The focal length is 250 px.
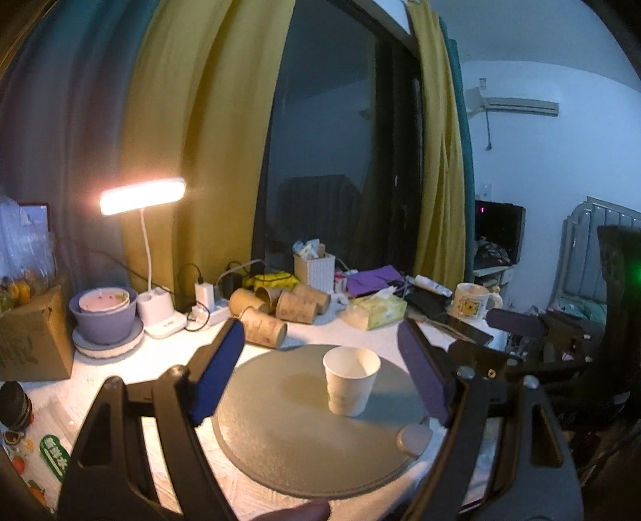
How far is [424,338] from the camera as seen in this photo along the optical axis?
0.312ft

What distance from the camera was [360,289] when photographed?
71.1 cm

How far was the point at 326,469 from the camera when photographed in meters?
0.196

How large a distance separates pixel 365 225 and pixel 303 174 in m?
0.539

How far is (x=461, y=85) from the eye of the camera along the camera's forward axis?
106.3cm

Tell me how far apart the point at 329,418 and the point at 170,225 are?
477 millimetres

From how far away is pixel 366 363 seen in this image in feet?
1.015

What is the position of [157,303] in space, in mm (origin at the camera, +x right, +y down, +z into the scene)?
(-354, 98, 447)

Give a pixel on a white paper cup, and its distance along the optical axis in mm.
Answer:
(351,386), 260 mm

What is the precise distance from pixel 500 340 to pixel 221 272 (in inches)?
29.27

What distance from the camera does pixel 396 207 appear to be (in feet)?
4.035

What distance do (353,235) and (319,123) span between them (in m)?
0.563

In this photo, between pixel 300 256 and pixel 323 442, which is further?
pixel 300 256

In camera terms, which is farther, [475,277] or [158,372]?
[475,277]

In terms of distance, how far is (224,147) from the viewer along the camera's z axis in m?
0.502

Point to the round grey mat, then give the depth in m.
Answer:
[281,449], 0.222 m

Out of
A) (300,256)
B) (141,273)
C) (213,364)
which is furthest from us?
(300,256)

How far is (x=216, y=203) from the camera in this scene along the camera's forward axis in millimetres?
538

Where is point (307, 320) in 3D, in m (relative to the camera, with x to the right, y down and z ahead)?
(-0.027, 0.140, 0.545)
